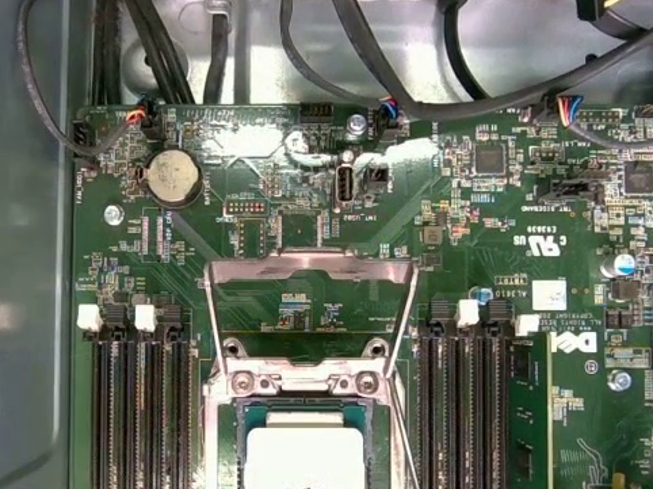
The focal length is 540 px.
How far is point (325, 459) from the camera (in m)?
0.196
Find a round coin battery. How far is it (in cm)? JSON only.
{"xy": [171, 176], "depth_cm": 20.4}
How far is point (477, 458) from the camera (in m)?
0.201
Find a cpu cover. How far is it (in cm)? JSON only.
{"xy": [308, 263], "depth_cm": 20.5}
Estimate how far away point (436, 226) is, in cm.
20.7
